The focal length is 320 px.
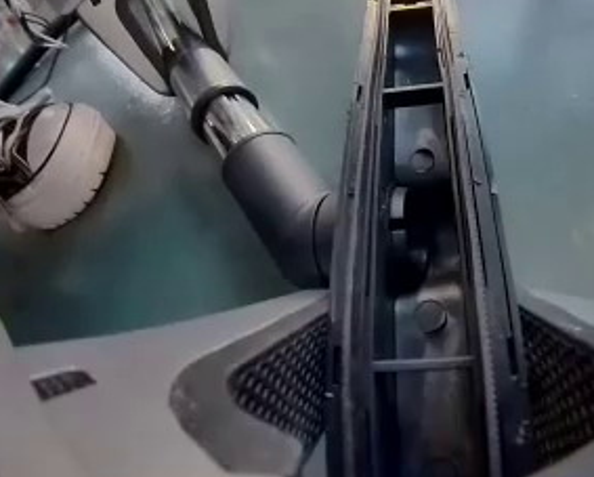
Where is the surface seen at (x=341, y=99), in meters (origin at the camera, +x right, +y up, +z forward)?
(0.025, 0.091, 0.200)

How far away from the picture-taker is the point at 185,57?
0.736ft

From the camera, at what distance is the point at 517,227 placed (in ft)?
0.431

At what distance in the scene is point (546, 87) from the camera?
133mm

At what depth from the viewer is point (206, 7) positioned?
215 mm

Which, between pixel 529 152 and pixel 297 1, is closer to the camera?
pixel 529 152

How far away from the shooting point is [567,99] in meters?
0.125

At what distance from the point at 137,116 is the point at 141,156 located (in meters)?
0.054

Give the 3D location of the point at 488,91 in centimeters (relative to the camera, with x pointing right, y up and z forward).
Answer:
(11.1, 8.5, 15.1)

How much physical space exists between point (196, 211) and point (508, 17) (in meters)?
0.266

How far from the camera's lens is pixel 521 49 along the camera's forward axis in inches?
5.68

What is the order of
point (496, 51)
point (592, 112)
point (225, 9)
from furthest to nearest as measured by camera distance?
point (225, 9)
point (496, 51)
point (592, 112)

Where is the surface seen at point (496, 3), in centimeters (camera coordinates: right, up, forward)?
(14.0, 17.5, 16.0)

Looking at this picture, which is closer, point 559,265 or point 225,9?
point 559,265

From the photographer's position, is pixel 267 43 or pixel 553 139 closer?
pixel 553 139

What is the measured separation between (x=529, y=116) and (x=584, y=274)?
0.309 ft

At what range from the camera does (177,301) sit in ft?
0.723

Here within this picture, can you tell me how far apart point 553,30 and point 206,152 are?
273mm

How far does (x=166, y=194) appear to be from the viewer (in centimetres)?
25.2

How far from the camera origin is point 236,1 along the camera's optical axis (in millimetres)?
304

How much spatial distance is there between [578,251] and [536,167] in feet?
0.164

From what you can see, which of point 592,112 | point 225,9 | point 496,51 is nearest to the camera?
point 592,112
